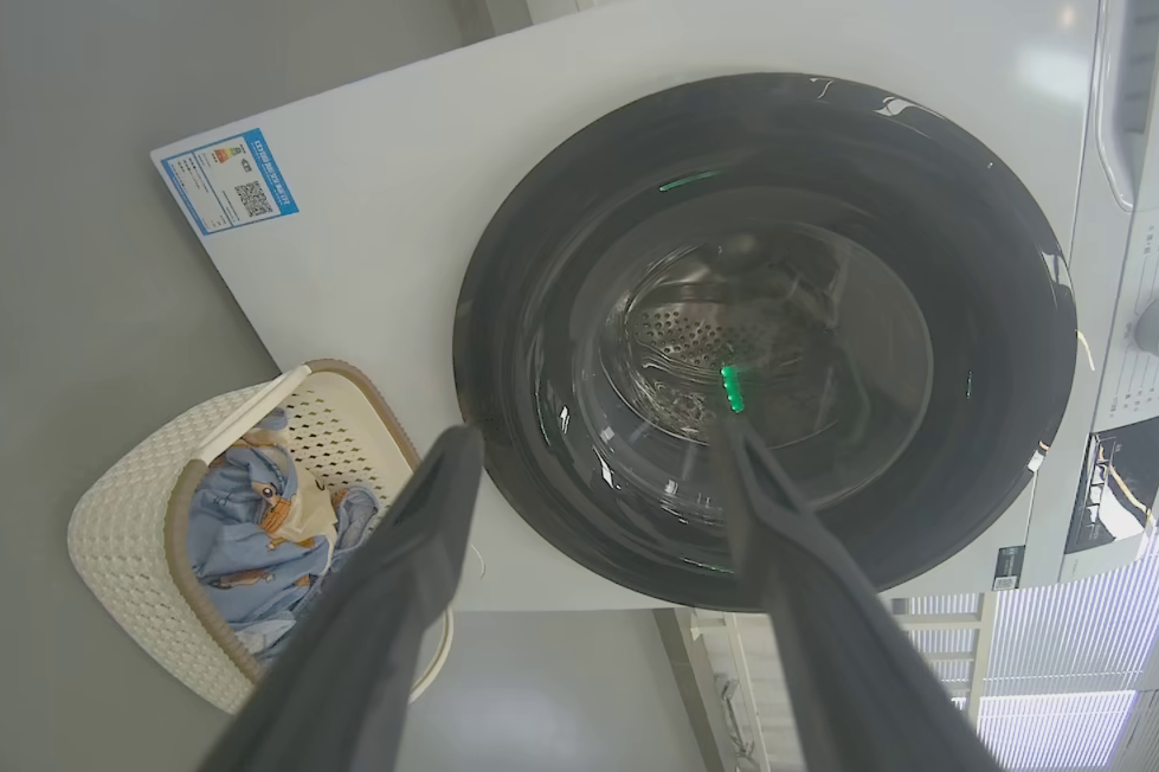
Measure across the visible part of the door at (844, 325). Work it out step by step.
Actual size ~ 44.9 cm
Edges: (456, 389), (1071, 288)
Size in the image = sqrt((1071 - 456)**2 + (389 - 288)**2) = 623 px
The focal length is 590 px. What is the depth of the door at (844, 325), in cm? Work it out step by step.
Depth = focal length * actual size / size in the image = 590 * 44.9 / 623 = 42.5 cm
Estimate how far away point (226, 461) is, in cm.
48.1
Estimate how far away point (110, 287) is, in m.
0.439
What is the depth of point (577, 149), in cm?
37.6
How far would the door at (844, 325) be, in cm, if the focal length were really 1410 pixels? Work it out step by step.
Depth = focal length * actual size / size in the image = 1410 * 44.9 / 623 = 101.6 cm
